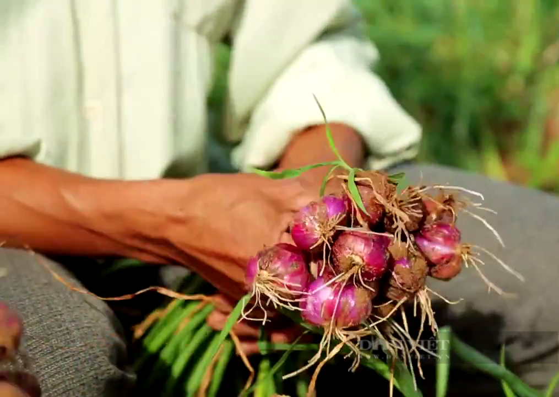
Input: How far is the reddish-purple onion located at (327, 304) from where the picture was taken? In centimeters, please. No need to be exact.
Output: 43
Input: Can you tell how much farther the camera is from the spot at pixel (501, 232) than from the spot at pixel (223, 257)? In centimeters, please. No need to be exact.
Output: 9
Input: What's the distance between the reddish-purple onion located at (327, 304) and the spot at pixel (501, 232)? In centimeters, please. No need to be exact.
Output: 19
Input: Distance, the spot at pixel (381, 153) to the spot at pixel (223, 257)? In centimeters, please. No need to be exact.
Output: 18
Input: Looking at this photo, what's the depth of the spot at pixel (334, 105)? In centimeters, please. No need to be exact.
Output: 59
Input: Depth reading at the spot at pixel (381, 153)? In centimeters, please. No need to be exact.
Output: 62
